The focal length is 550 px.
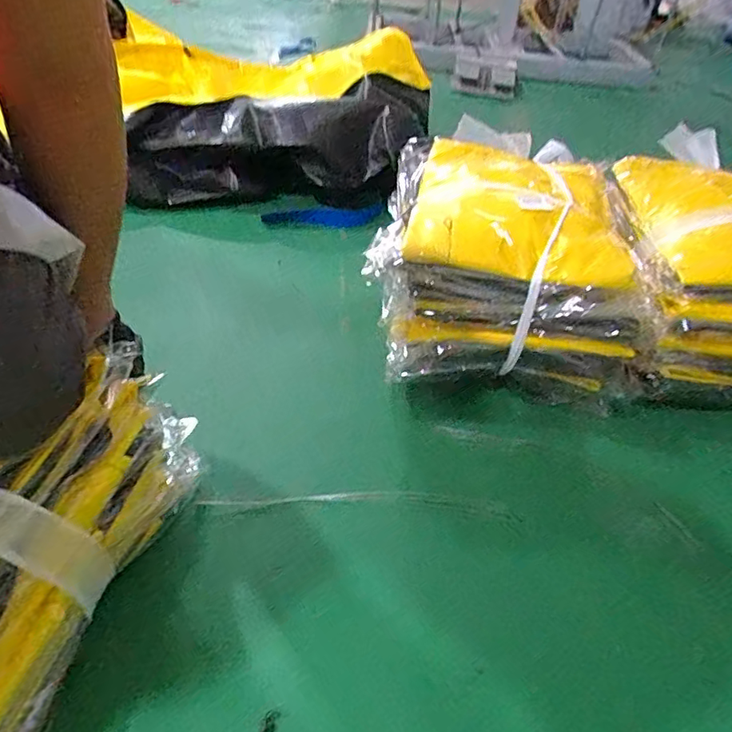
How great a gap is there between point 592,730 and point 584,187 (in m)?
0.537

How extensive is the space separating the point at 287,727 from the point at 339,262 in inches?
23.42

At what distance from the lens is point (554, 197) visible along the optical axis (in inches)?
24.57

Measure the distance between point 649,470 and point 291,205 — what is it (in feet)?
2.169

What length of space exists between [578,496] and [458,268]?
27.0 cm

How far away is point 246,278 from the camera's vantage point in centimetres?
83.5

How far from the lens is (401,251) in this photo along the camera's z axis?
0.579 metres

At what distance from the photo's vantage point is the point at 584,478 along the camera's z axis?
1.964ft

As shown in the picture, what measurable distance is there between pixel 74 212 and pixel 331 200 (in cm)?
57.4

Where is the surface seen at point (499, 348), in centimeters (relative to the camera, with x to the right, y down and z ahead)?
(14.7, -2.0, 60.8)

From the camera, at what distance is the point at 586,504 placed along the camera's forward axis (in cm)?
57.3

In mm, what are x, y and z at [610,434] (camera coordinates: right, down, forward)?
(275, 77, 621)

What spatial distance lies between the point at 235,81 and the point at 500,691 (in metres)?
1.275

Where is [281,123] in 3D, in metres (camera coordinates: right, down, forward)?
(-0.137, -0.394, 0.900)

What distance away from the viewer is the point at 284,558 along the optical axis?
0.481 metres

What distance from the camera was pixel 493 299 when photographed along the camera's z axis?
0.571 metres

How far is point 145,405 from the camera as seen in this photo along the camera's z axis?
0.429m

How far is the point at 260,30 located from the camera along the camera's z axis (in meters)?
1.815

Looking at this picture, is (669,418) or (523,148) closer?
(669,418)

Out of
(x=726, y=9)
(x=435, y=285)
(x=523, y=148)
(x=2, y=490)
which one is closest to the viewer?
(x=2, y=490)

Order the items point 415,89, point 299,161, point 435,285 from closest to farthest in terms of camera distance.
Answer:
point 435,285, point 299,161, point 415,89

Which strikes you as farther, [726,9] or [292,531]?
[726,9]
